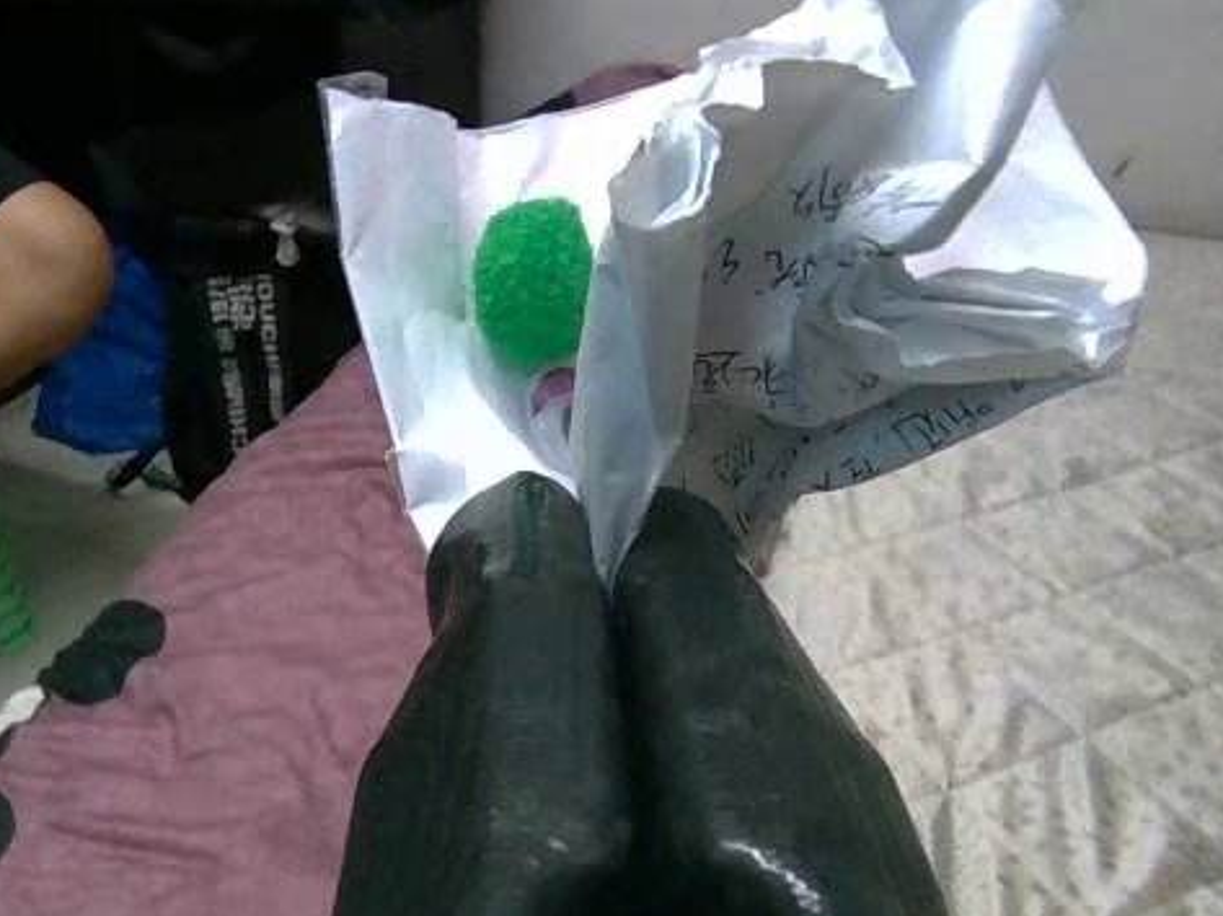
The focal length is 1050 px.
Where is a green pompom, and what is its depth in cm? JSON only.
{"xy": [531, 270], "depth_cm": 12.0}
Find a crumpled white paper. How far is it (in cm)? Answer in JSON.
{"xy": [849, 234], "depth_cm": 10.3}
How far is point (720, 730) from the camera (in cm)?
6.3
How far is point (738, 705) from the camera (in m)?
0.064
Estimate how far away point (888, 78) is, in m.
0.101
